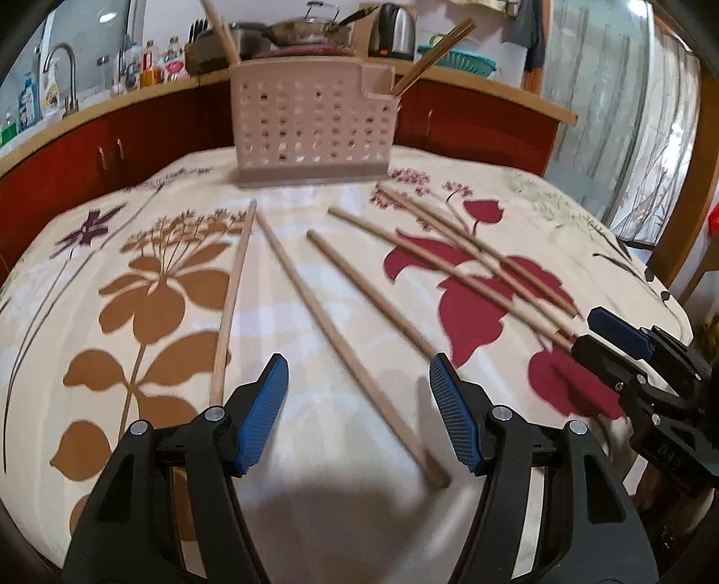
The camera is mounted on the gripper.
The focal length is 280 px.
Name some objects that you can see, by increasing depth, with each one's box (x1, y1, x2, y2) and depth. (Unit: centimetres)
- wooden chopstick: [257, 212, 451, 487]; 9.6 cm
- wooden chopstick: [209, 199, 257, 406]; 11.3 cm
- wooden chopstick: [307, 230, 438, 360]; 15.1 cm
- wooden chopstick: [413, 201, 580, 318]; 18.0 cm
- pink plastic basket: [230, 57, 399, 187]; 24.3 cm
- wooden chopstick: [377, 185, 574, 336]; 27.7 cm
- red cabinet: [408, 80, 558, 176]; 57.1 cm

